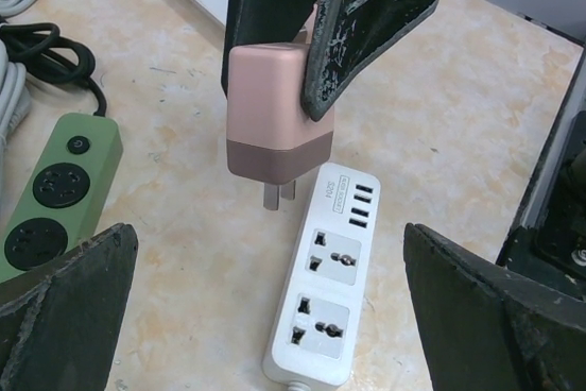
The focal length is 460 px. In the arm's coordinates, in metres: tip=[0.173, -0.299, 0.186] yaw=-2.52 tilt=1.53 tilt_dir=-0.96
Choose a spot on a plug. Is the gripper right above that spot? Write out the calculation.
Plug: pixel (278, 141)
Going straight down, the gripper lands at: (236, 376)
Offset right in the picture ≈ 0.001 m
Offset up in the picture ≈ 0.026 m
Picture right, in the arm's axes = (cos(yaw), sin(yaw)) = (cos(-2.52), sin(-2.52)) = (-0.813, -0.582)
Picture up, in the arm's axes = (-sin(yaw), cos(yaw)) = (0.582, -0.813)
Move = offset right × picture right + offset up × picture up = 0.001 × (-0.813, -0.582) + 0.026 × (0.582, -0.813) = (0.014, -0.022) m
Goal = tip + move = (0.173, -0.299) + (0.014, -0.022) = (0.187, -0.321) m
Distance to move = √(0.014² + (-0.022)²) = 0.026 m
Lined up (within 0.02 m)? 0.026 ≥ 0.02, so no
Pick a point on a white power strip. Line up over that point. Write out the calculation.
White power strip: pixel (309, 356)
Going straight down, the gripper lands at: (236, 376)
Offset right in the picture ≈ 0.040 m
Offset up in the picture ≈ 0.004 m
Picture right, in the arm's axes = (cos(yaw), sin(yaw)) = (cos(-2.52), sin(-2.52)) = (-0.813, -0.582)
Picture up, in the arm's axes = (-sin(yaw), cos(yaw)) = (0.582, -0.813)
Move = offset right × picture right + offset up × picture up = 0.040 × (-0.813, -0.582) + 0.004 × (0.582, -0.813) = (-0.030, -0.027) m
Goal = tip + move = (0.173, -0.299) + (-0.030, -0.027) = (0.143, -0.326) m
Distance to move = √((-0.030)² + (-0.027)²) = 0.040 m
Lined up already (within 0.02 m)? 0.040 ≥ 0.02, so no
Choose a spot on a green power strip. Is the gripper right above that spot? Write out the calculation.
Green power strip: pixel (56, 214)
Going straight down, the gripper lands at: (236, 376)
Offset right in the picture ≈ -0.124 m
Offset up in the picture ≈ 0.089 m
Picture right, in the arm's axes = (cos(yaw), sin(yaw)) = (cos(-2.52), sin(-2.52)) = (-0.813, -0.582)
Picture up, in the arm's axes = (-sin(yaw), cos(yaw)) = (0.582, -0.813)
Move = offset right × picture right + offset up × picture up = -0.124 × (-0.813, -0.582) + 0.089 × (0.582, -0.813) = (0.153, 0.000) m
Goal = tip + move = (0.173, -0.299) + (0.153, 0.000) = (0.326, -0.299) m
Distance to move = √(0.153² + 0.000²) = 0.153 m
Lined up (within 0.02 m)? 0.153 ≥ 0.02, so no
